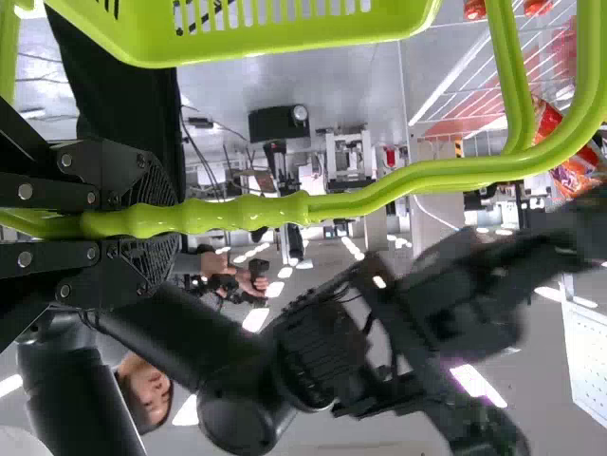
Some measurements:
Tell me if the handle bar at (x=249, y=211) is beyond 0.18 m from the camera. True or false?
False
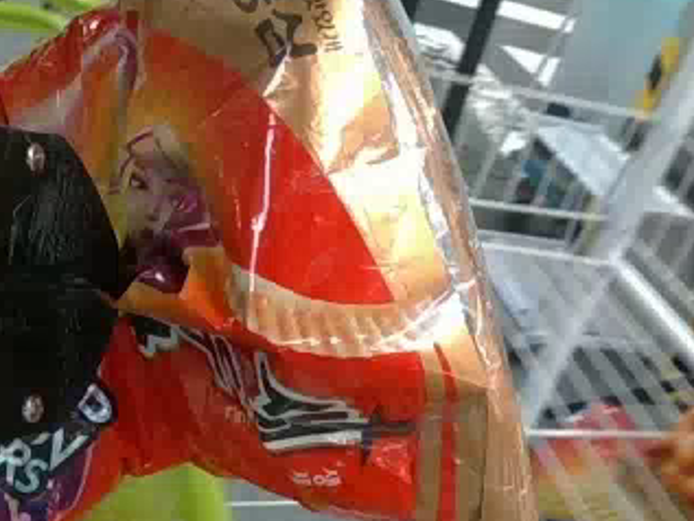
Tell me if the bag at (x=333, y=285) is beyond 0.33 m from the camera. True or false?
False
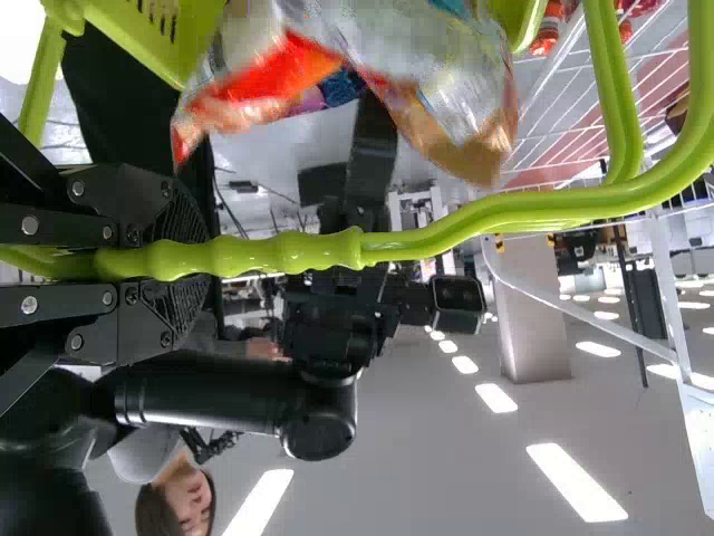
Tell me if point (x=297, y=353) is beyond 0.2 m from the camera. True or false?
True
